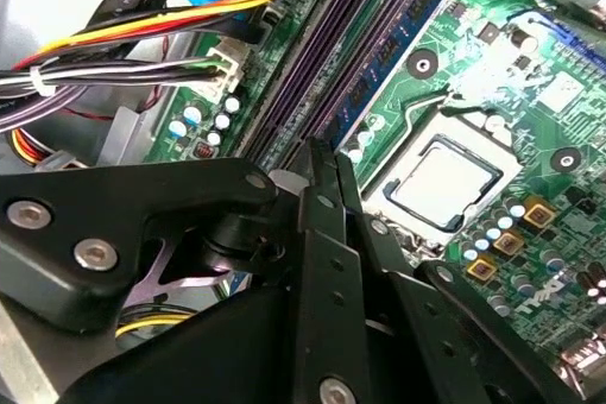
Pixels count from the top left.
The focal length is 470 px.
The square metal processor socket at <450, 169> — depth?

about 200 millimetres

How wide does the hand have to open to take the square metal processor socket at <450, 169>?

about 55 millimetres

